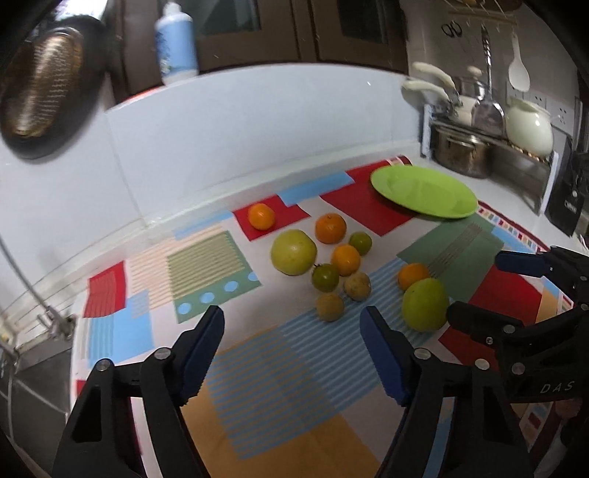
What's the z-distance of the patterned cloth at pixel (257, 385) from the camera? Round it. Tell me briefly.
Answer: Roughly 0.16 metres.
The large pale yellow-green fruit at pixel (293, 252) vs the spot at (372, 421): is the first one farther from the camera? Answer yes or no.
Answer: yes
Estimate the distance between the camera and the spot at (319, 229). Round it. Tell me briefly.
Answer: 0.29 metres or so.
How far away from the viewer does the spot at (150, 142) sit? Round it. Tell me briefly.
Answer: Around 0.26 metres.
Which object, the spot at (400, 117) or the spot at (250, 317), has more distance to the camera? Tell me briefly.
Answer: Probably the spot at (400, 117).
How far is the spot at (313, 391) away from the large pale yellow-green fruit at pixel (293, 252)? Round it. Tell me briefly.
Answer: I'd say 0.14 metres.
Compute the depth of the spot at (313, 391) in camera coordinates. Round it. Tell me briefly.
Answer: Around 0.16 metres.
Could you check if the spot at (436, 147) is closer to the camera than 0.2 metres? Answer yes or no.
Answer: no
